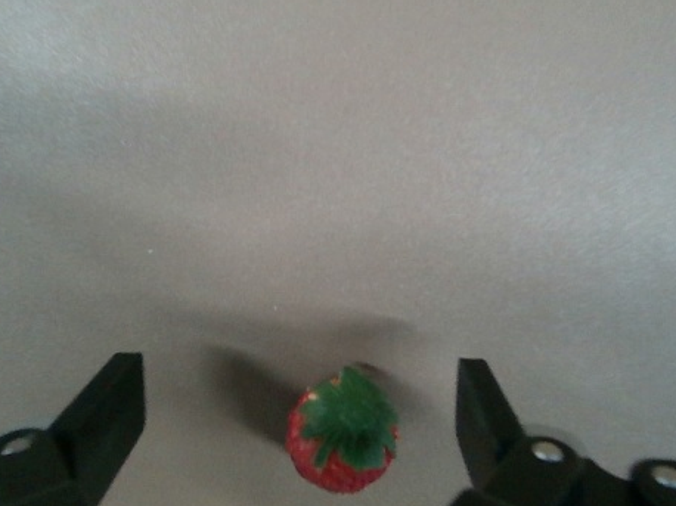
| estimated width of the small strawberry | 3.0cm |
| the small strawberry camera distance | 15.1cm |
